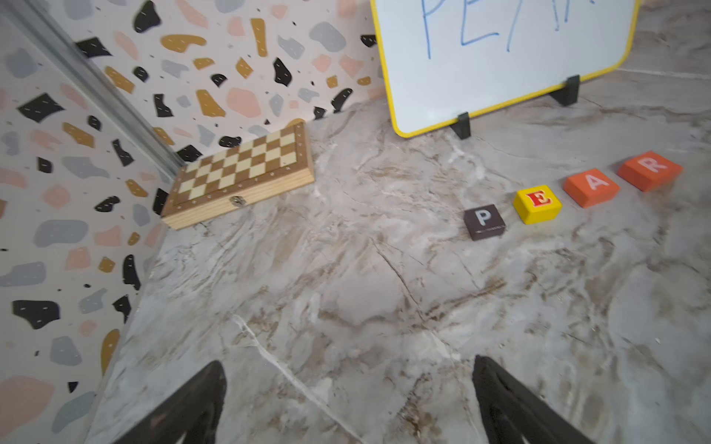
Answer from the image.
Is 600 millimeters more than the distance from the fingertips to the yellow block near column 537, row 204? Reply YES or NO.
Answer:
YES
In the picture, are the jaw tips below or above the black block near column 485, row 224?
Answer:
below
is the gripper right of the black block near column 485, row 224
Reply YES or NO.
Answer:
NO
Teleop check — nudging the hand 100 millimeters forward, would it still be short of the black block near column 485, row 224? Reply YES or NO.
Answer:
YES
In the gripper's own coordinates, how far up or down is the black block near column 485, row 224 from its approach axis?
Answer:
down 20 millimeters
